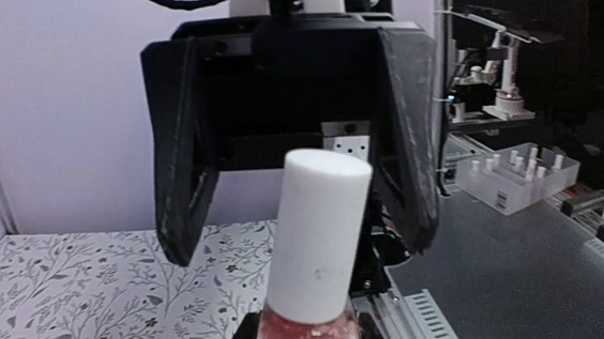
the white cap located at (325, 190) width (real) (mm)	15
the white cap located at (325, 190) camera depth (mm)	59
